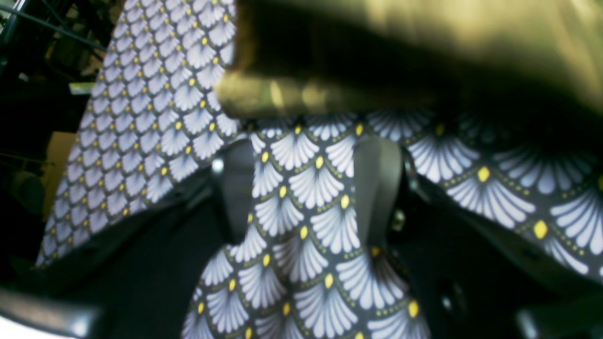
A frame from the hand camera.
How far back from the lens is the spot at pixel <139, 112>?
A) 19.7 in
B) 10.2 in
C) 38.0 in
B
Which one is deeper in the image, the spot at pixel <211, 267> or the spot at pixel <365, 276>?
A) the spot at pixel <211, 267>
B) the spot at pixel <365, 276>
A
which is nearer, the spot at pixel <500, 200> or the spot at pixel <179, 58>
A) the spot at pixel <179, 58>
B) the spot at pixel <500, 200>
B
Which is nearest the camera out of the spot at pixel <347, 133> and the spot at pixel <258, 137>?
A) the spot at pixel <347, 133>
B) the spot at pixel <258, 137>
A
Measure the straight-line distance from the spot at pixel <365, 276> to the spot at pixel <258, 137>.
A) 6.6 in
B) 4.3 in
B
